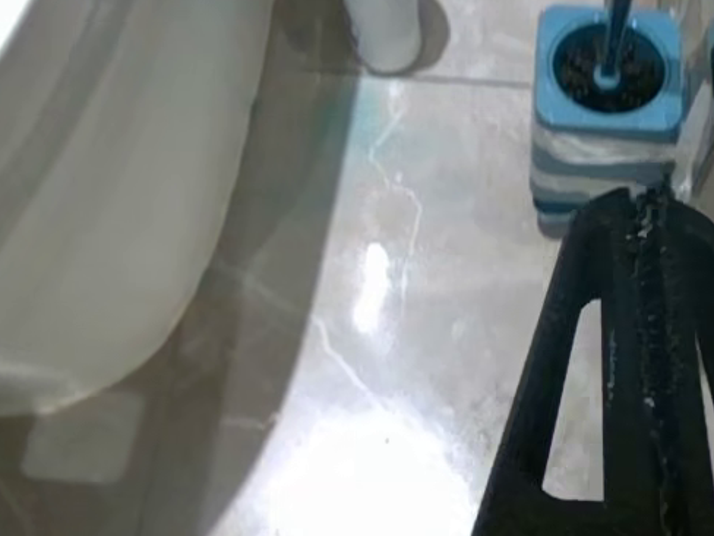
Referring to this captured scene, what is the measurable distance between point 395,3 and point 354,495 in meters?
0.350

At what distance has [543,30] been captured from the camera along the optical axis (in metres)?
0.604

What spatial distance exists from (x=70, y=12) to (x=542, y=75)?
0.946ft

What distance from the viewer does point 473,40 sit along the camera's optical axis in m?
0.771

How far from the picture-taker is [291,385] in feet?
2.235

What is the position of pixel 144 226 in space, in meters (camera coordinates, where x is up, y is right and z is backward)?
(0.025, -0.123, -0.597)

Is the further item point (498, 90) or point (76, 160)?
point (498, 90)

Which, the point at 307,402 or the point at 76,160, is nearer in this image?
the point at 76,160

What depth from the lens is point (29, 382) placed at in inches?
24.91

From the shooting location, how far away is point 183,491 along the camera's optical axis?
66.5 centimetres

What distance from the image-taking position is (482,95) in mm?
751

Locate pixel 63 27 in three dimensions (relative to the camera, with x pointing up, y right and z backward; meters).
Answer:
(0.094, -0.112, -0.398)

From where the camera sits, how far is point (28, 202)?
0.451 meters

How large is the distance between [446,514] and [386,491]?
44 mm

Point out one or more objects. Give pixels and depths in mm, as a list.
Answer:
- holder (606, 126): 568 mm

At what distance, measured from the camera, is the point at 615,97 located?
1.891ft

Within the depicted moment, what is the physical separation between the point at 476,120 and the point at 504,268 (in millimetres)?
128
